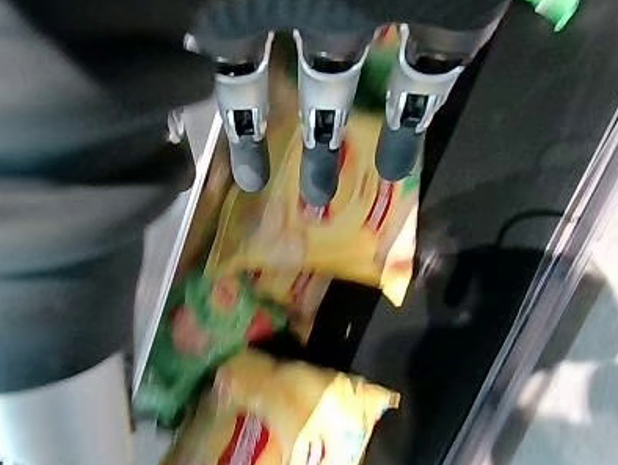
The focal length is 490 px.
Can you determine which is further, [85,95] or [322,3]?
[322,3]

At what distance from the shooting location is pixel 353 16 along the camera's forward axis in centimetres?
8.3

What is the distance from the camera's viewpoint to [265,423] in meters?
0.502

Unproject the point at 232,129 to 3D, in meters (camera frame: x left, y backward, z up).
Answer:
(0.027, -0.175, 0.035)

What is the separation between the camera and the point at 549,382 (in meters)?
0.658

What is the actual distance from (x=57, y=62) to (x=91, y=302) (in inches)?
1.08

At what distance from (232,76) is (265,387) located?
42.4cm

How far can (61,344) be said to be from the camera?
2.24 inches

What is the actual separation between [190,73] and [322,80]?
3.85 inches

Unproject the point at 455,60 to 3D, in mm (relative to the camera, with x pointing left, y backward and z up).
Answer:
(-36, -136, 42)

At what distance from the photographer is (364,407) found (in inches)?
20.74

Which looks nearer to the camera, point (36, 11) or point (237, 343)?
point (36, 11)

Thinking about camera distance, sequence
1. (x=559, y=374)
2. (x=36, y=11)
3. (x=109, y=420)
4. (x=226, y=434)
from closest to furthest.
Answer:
(x=36, y=11)
(x=109, y=420)
(x=226, y=434)
(x=559, y=374)

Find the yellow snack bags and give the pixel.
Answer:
(272, 443)

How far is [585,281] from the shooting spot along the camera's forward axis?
0.660 meters

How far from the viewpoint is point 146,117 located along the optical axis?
0.173 ft

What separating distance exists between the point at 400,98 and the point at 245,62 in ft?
0.153

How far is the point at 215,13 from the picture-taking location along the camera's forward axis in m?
0.072
